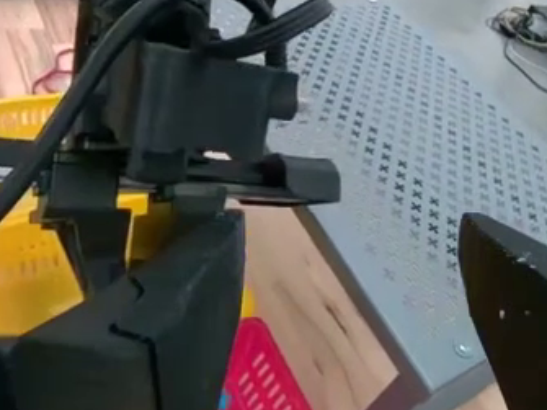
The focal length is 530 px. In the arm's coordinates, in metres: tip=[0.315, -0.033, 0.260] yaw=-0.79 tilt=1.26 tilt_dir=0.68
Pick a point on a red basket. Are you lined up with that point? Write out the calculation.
Red basket: pixel (265, 407)
Spot straight below the gripper: below the picture
Gap right in the picture ≈ 0.039 m
Gap up in the picture ≈ 0.075 m
Picture right, in the arm's axes = (cos(yaw), sin(yaw)) = (cos(-0.79), sin(-0.79)) = (0.704, -0.710)
Picture up, in the arm's axes = (-sin(yaw), cos(yaw)) = (0.710, 0.704)
Move = gap right × picture right + gap up × picture up = 0.039 × (0.704, -0.710) + 0.075 × (0.710, 0.704) = (0.081, 0.025) m
Target = tip + move = (0.315, -0.033) + (0.081, 0.025) = (0.396, -0.008) m
Length of the move = √(0.081² + 0.025²) = 0.085 m
Lined up (within 0.02 m)? 0.085 ≥ 0.02, so no
